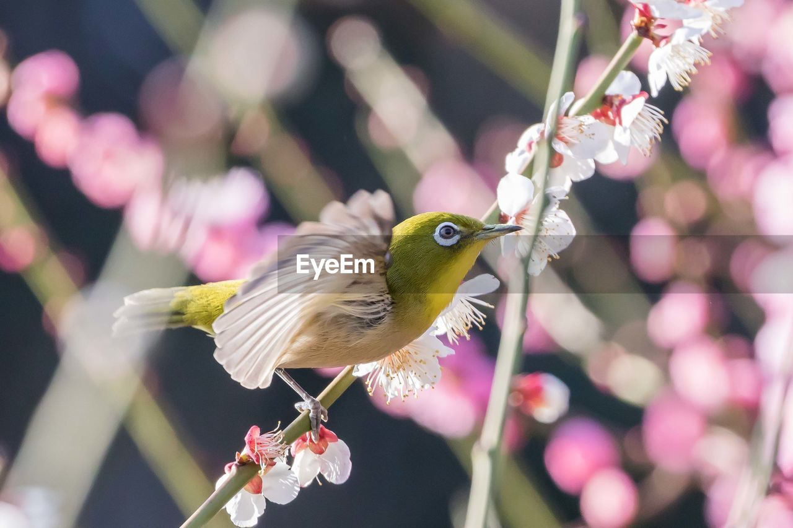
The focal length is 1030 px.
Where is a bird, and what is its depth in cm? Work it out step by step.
Position in the image: (329, 298)
Edges: (116, 333), (520, 228)
Size in the image = √((520 - 116)² + (333 - 228)²) = 417 px
Real size ≈ 10.8 cm
Distance from the camera = focal length · real size / size in the image = 1030 · 10.8 / 417 = 26.7 cm
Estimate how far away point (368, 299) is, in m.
0.264
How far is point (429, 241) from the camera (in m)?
0.273
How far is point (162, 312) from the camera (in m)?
0.331
